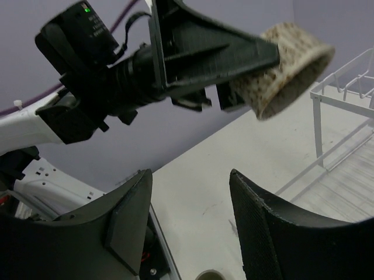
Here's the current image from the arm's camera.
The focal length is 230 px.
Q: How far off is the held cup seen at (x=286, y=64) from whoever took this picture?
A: I'd estimate 14.8 cm.
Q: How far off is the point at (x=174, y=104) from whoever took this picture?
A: I'd estimate 21.1 cm.
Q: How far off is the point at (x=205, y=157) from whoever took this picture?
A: I'd estimate 74.8 cm.
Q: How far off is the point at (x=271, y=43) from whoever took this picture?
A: I'd estimate 14.6 cm.
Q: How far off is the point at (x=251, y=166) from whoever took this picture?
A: I'd estimate 64.5 cm.
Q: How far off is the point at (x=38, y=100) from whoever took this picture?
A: I'd estimate 30.8 cm.
